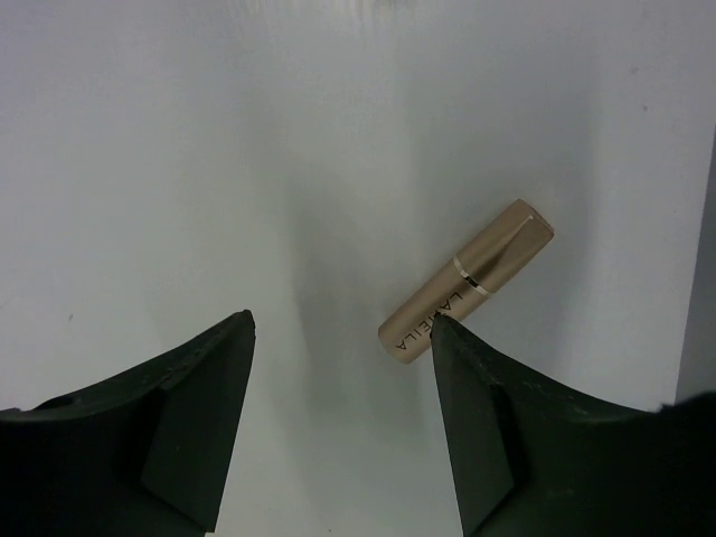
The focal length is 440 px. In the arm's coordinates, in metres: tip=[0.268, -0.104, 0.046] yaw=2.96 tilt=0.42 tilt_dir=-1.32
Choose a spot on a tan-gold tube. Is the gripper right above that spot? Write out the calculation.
Tan-gold tube: at (488, 262)
Going straight down, the gripper lands at: (364, 265)
Error right in the image ≈ 0.049 m
Error up in the image ≈ 0.012 m
Image right, in the arm's axes = (cos(yaw), sin(yaw)) = (cos(2.96), sin(2.96)) = (-0.984, 0.181)
Image up, in the arm's axes = (-sin(yaw), cos(yaw)) = (-0.181, -0.984)
Move = error right · image right + error up · image up = 0.049 · (-0.984, 0.181) + 0.012 · (-0.181, -0.984) = (-0.050, -0.003) m
Target = tip + move = (0.268, -0.104) + (-0.050, -0.003) = (0.218, -0.107) m
Distance to move = √((-0.050)² + (-0.003)²) = 0.050 m
Lined up (within 0.02 m)? 0.050 ≥ 0.02, so no
